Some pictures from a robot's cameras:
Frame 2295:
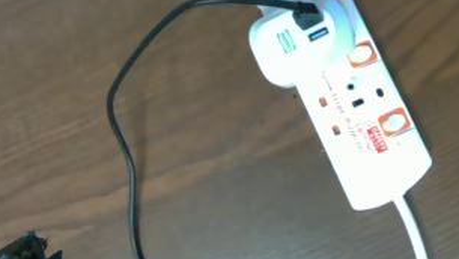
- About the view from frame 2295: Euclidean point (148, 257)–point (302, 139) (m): 0.154
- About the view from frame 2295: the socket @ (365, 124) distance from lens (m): 0.340
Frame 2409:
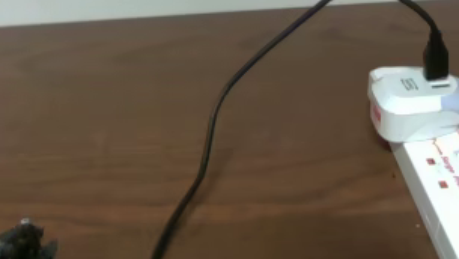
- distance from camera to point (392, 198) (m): 0.329
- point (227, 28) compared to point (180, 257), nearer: point (180, 257)
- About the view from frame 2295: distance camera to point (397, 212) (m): 0.357
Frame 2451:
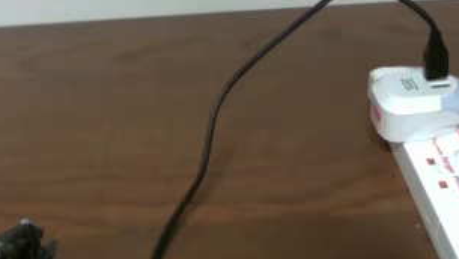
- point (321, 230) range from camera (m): 0.314
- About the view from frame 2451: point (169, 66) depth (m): 0.511
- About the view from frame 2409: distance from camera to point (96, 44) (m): 0.571
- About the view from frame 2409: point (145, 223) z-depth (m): 0.337
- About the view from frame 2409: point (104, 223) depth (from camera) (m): 0.342
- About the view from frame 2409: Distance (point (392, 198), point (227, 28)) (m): 0.313
